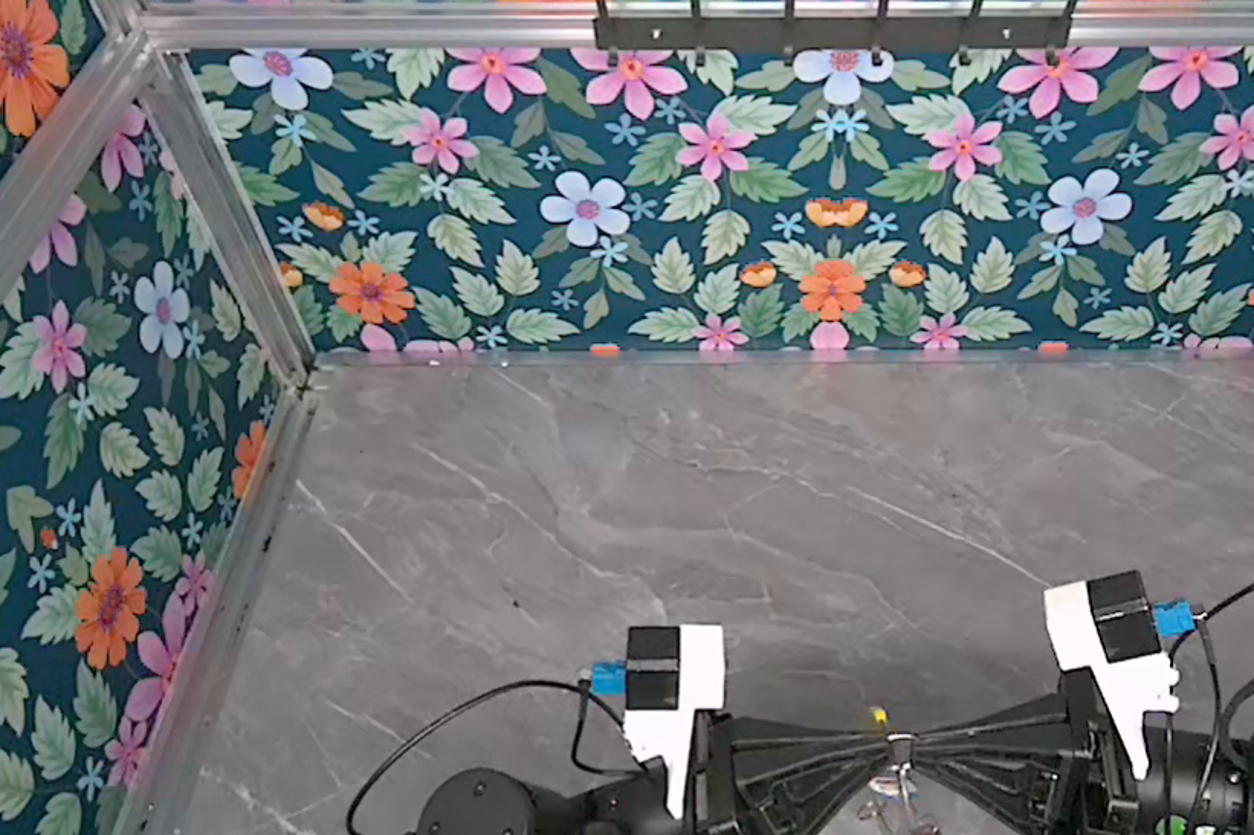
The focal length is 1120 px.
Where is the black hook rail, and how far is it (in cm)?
(885, 31), 93.3 cm
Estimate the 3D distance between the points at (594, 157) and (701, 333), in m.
0.243
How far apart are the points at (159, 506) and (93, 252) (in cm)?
23.5
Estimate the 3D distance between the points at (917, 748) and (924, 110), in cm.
67.7
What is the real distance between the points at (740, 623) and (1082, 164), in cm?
55.1
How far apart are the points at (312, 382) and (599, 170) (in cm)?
42.7
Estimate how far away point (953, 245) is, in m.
1.159
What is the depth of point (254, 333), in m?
1.200
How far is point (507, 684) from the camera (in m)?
0.479
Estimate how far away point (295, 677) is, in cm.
99.0
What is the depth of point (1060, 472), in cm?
113.9
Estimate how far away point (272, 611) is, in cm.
103.6
